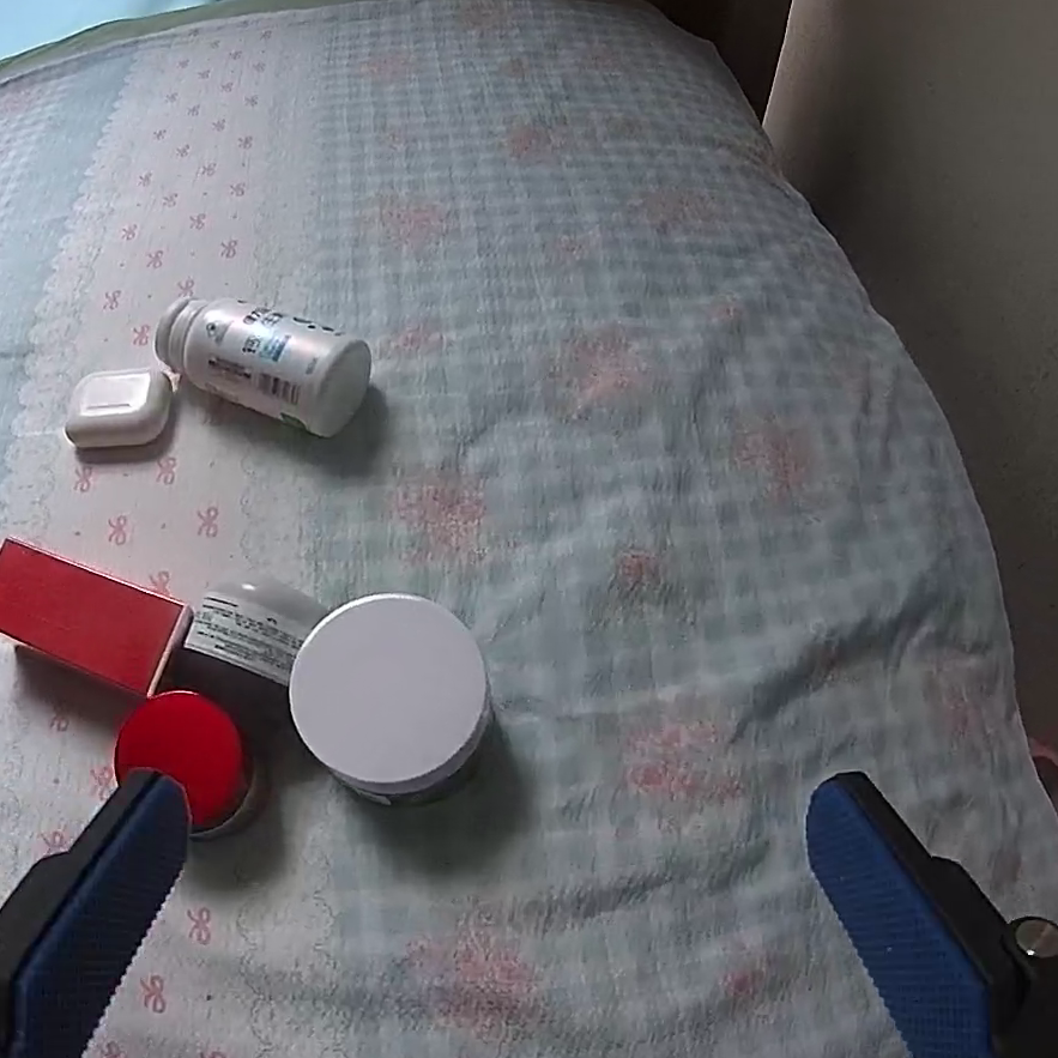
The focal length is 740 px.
Input: Across the image, toward the red box @ (78, 632), which way does the white pill bottle @ (270, 362) need to go? Left or right?
Output: left
Input: To drag the dark labelled bottle @ (246, 632) across to the white pill bottle @ (270, 362), does it go up or down in the image?
Output: up
Input: From the red-lidded jar @ (180, 744) to the red box @ (78, 632): what is the 3D move in camera-relative left/right, up/down and forward/back?
Output: 5 centimetres left / 4 centimetres up / 1 centimetre forward
